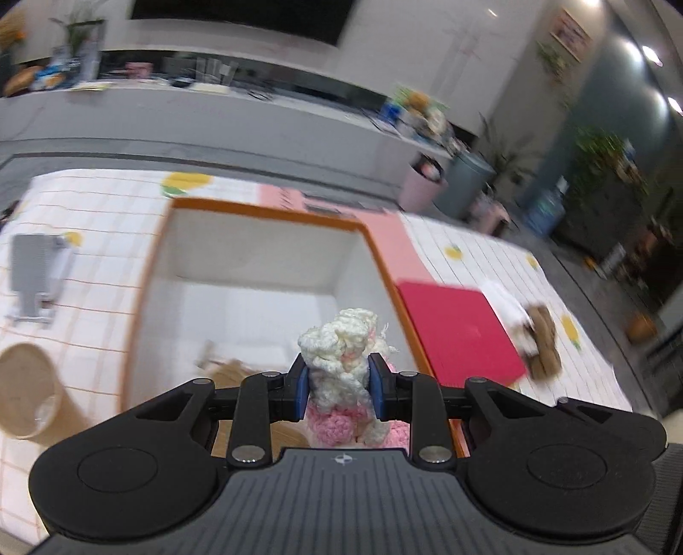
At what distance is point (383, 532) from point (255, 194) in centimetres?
54.5

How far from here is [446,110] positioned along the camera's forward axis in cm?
179.1

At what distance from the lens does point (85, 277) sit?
0.952 feet

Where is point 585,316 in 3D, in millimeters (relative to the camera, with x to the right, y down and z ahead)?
(1662, 211, 1704)

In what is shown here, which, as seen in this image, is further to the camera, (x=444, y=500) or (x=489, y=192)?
(x=489, y=192)

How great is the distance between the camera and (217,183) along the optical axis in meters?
0.51

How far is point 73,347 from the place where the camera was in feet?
0.77

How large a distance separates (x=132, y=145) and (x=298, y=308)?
1542 mm

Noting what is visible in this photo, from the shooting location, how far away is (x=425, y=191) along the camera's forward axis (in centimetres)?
152.5

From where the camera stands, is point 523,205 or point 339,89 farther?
point 523,205

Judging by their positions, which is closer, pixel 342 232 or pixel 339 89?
pixel 342 232

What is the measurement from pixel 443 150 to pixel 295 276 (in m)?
1.79

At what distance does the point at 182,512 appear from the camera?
42mm

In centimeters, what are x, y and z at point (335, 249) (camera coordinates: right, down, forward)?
(-0.8, -4.0, 36.0)

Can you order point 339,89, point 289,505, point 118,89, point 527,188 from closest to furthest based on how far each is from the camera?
point 289,505
point 118,89
point 339,89
point 527,188

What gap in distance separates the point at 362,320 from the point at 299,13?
173.4cm

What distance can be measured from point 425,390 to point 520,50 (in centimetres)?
242.9

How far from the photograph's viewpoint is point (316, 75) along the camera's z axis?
152.6 cm

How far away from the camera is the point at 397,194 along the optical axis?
1784mm

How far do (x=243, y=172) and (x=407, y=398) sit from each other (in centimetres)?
149.1

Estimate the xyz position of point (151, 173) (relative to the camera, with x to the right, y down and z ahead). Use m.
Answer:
(-0.340, -0.199, 0.469)

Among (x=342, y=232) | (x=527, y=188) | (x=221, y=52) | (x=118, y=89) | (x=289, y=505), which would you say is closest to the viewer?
(x=289, y=505)

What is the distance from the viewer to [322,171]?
1656 millimetres
